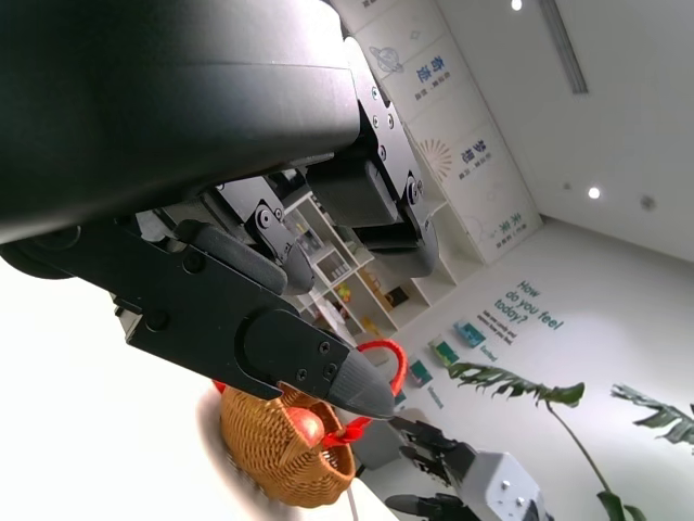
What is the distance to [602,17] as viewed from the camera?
2.24 metres

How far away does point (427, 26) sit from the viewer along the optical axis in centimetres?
337.3

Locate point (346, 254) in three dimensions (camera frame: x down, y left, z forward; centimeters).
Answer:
(-5.8, 6.4, 410.2)

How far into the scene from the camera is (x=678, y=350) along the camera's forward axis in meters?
2.51

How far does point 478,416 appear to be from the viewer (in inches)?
118.22

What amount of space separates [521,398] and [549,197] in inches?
71.59

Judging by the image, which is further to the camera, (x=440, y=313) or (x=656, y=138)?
(x=440, y=313)

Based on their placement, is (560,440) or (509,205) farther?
(509,205)

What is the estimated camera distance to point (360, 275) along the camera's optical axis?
13.674 feet

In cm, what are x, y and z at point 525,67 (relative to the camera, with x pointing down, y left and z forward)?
(-134.1, -119.6, 296.5)

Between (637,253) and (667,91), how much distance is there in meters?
1.37

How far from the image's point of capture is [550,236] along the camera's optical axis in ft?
12.76

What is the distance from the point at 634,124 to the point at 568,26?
0.69 metres

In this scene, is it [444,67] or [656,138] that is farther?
[444,67]

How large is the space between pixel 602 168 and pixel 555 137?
0.41 metres

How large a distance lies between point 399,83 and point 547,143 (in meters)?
1.25

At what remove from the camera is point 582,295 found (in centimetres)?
320.9

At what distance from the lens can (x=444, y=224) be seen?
13.715 ft

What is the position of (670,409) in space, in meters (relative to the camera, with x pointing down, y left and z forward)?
(0.608, -1.293, 1.733)

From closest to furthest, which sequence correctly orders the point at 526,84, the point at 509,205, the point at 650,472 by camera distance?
the point at 650,472 < the point at 526,84 < the point at 509,205

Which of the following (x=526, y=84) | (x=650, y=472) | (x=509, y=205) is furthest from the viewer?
(x=509, y=205)

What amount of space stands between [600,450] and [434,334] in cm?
166.4

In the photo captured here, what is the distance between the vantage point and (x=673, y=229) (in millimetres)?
2778
